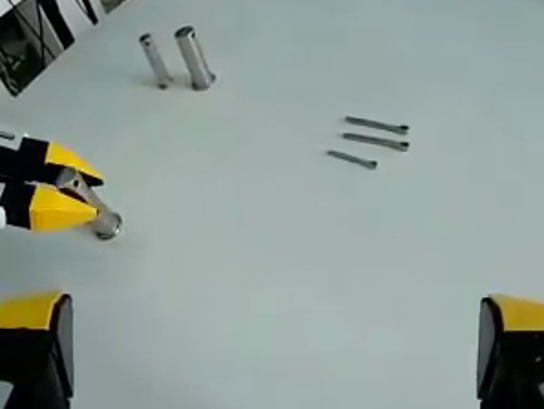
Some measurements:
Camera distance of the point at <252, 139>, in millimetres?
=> About 316 millimetres
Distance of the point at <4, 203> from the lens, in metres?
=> About 0.21 metres
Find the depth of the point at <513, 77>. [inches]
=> About 11 inches
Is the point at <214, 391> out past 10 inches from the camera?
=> No
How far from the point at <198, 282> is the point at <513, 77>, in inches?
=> About 12 inches
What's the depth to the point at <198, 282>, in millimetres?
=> About 250 millimetres
